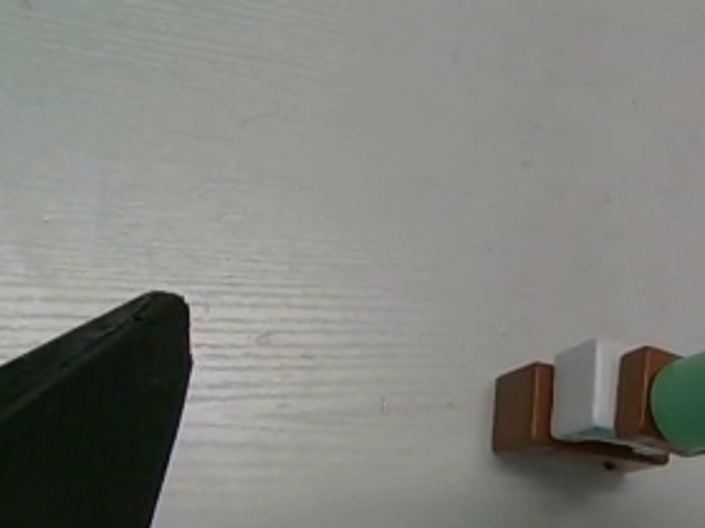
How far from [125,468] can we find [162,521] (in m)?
0.21

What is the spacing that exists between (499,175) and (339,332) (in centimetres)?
9.8

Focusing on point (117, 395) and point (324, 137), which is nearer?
point (117, 395)

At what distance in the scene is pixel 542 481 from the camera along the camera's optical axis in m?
0.37

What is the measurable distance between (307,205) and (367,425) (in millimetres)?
84

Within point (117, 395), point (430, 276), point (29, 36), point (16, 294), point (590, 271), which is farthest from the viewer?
point (590, 271)

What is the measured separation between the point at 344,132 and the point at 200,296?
0.09 m

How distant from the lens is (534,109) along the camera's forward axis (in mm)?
422

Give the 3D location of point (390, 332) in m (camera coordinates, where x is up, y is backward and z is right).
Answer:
(-0.025, -0.371, 0.015)

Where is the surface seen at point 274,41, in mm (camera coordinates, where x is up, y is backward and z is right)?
(87, -390, -30)

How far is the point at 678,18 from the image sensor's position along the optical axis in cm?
46.7

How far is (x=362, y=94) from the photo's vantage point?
396 millimetres

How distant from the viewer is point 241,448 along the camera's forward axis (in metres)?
0.34

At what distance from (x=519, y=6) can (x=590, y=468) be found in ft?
0.67

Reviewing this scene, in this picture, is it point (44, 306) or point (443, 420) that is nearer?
point (44, 306)

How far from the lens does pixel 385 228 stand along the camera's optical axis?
0.38 m

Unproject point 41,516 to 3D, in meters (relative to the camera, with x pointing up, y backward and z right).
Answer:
(-0.026, -0.110, -0.032)

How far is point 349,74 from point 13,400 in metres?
0.31

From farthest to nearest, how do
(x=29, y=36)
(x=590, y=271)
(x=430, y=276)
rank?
(x=590, y=271) > (x=430, y=276) > (x=29, y=36)

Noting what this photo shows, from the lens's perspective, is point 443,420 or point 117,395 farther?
point 443,420

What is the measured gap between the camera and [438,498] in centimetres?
35.9

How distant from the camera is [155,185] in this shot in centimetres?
35.8

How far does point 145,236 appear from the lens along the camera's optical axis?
352 mm
